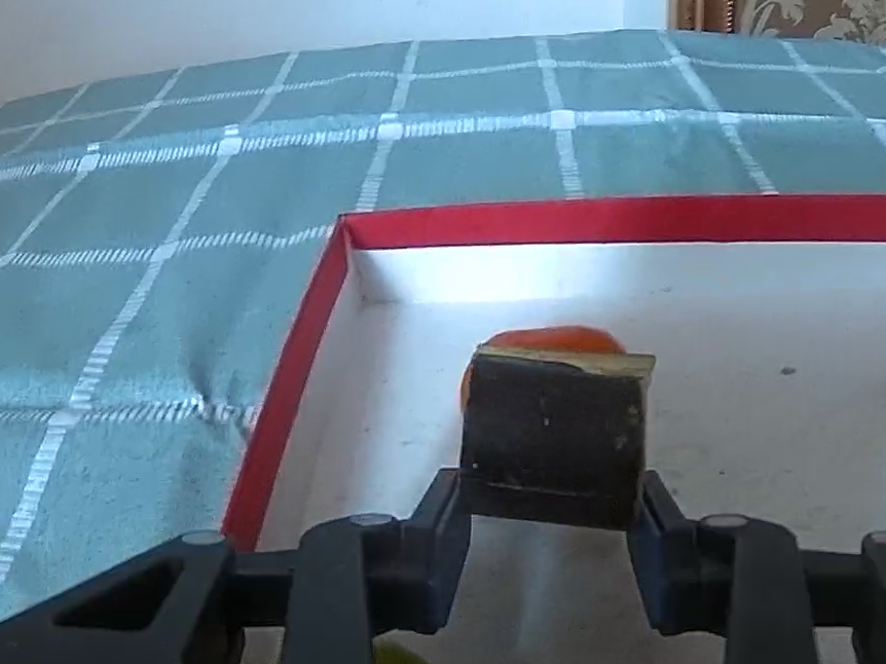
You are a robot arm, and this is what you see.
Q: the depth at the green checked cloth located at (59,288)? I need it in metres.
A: 0.275
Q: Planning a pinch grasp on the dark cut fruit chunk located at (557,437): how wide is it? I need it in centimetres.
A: 3.2
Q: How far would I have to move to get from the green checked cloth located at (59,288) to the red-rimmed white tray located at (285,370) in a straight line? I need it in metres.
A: 0.165
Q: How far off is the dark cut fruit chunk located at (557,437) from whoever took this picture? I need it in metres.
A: 0.132
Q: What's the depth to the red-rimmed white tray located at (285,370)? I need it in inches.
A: 7.4
